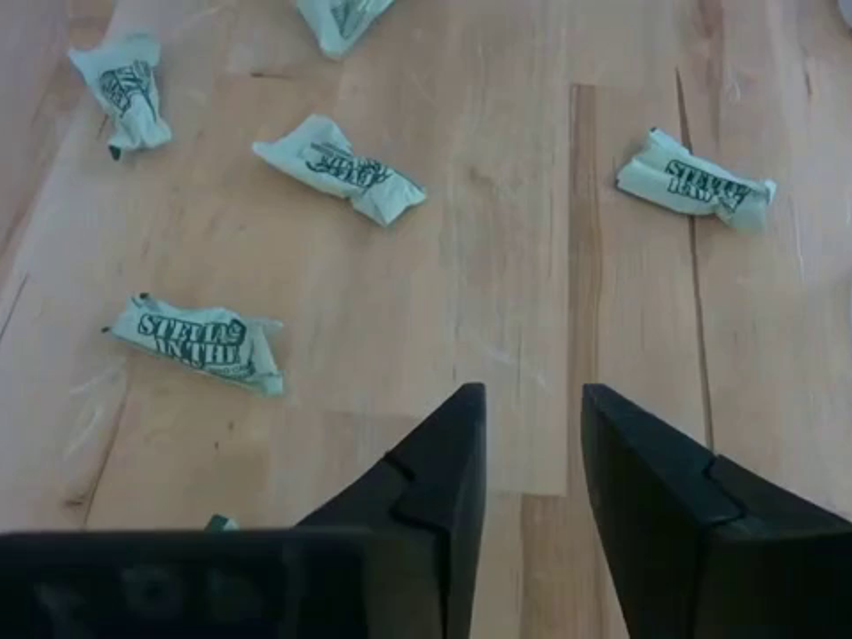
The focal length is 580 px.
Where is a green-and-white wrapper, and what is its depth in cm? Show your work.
Pixel: (208, 338)
Opposite edges: (127, 308), (272, 359)
Span in pixels = sqrt((272 - 127)**2 + (359 - 308)**2) = 154 px
True span ~ 4.5 cm
Depth = focal length * true span / span in pixels = 580 * 4.5 / 154 = 16.9 cm
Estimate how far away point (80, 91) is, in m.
0.205
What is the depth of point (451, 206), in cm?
20.1
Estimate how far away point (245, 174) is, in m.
0.198
